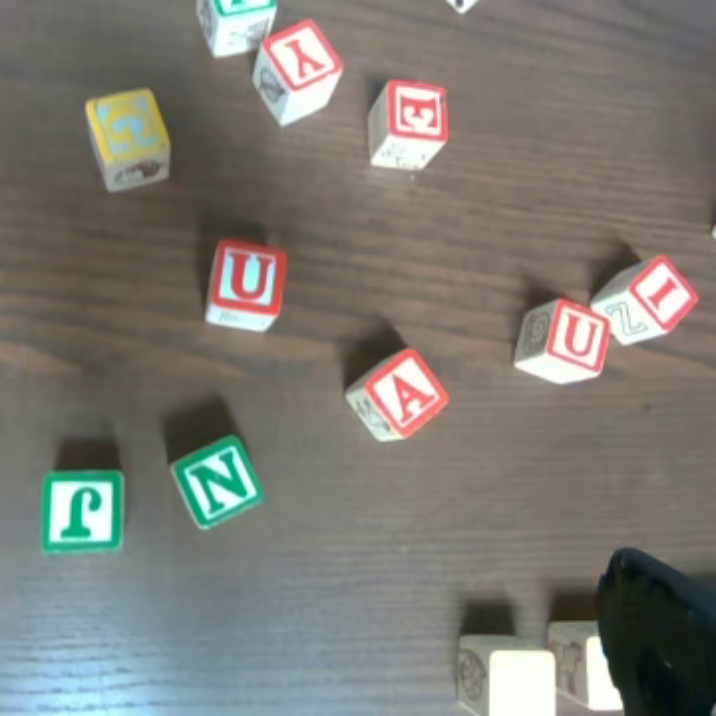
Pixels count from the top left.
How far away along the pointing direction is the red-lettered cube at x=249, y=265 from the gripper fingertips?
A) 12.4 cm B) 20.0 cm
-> B) 20.0 cm
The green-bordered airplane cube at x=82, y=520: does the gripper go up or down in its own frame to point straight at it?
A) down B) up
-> A) down
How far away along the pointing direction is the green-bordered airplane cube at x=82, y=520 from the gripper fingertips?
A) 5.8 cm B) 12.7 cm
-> B) 12.7 cm
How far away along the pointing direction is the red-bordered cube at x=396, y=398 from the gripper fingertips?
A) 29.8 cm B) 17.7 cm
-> B) 17.7 cm
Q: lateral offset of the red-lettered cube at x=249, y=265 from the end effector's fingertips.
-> left: 1.2 cm
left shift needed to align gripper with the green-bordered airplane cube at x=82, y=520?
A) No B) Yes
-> B) Yes
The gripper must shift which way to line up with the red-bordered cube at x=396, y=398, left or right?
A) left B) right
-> B) right
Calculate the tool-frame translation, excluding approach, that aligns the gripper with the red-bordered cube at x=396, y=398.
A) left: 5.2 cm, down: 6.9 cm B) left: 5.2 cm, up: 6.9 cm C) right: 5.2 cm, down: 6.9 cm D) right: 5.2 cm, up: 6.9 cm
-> C) right: 5.2 cm, down: 6.9 cm
